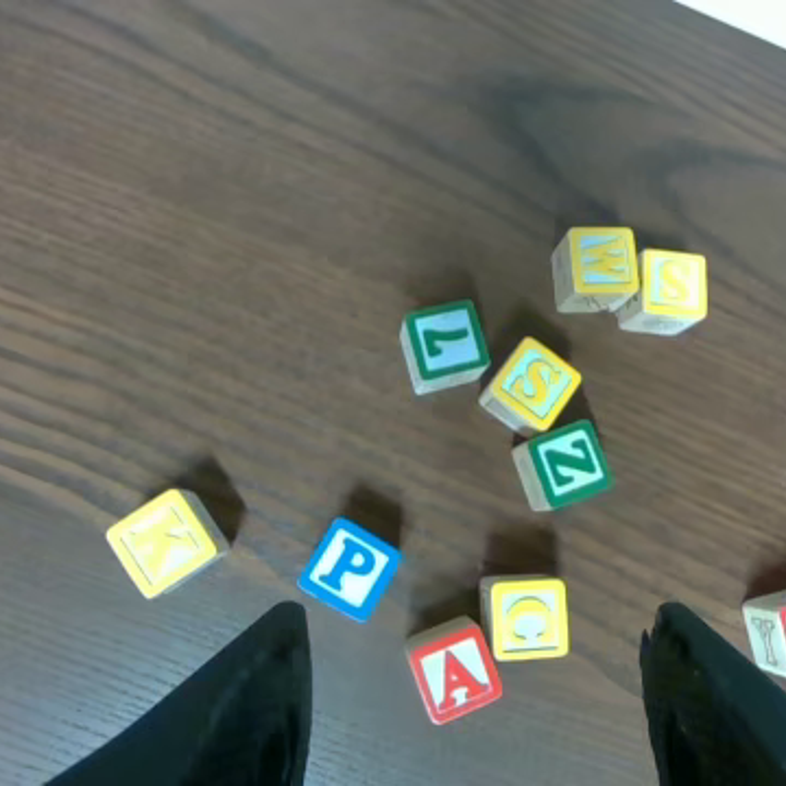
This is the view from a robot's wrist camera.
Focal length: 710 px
From the camera's view, if a tape measure were pulled out from the gripper to reach the block at pixel 169,542, which way would it extend, left or right?

left

A person stands in front of the camera, facing it. Which of their hands, left or right, is farther from the block at pixel 169,542?

left

Pulling the yellow cube at pixel 538,380 toward the side edge of the photo it's farthest from: left or right?

left

